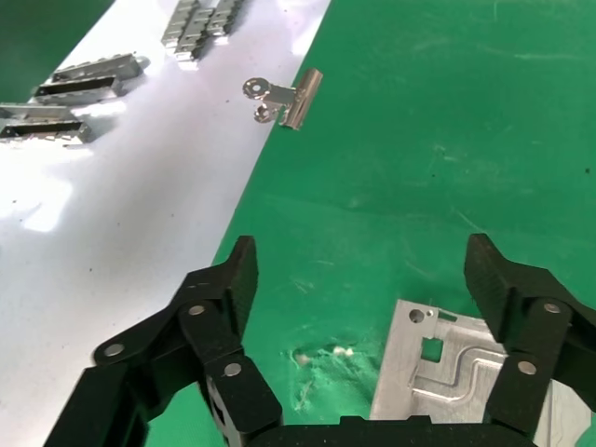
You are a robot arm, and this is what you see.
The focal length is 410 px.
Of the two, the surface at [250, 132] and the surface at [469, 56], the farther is the surface at [250, 132].
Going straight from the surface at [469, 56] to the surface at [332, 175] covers 17.8 cm.
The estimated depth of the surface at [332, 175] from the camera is 31.1 cm.
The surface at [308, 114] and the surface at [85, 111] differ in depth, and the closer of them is the surface at [308, 114].
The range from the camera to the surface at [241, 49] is 62.0 cm.
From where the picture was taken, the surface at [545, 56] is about 33.9 cm away.
